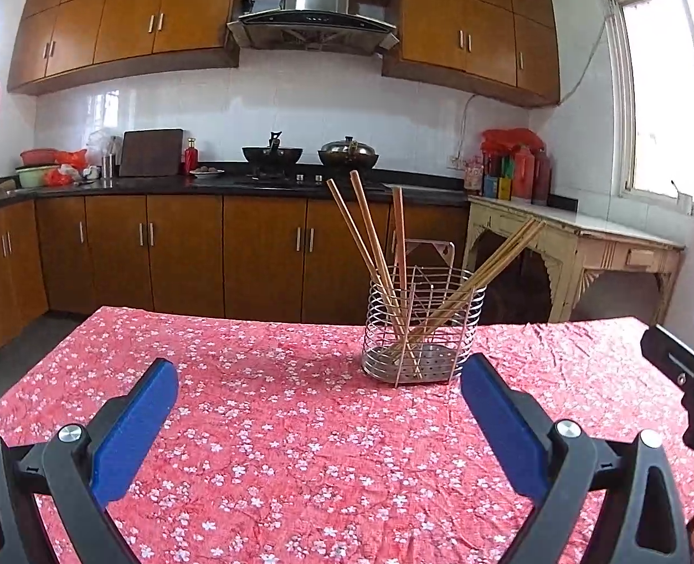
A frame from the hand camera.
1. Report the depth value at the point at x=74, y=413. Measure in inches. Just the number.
9.9
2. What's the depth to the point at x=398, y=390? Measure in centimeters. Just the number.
39.0
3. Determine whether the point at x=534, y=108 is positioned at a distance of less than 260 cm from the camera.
yes
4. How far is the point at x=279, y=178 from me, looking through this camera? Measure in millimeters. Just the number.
1583
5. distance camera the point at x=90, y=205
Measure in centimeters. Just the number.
124.8
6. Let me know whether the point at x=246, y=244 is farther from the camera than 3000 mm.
no
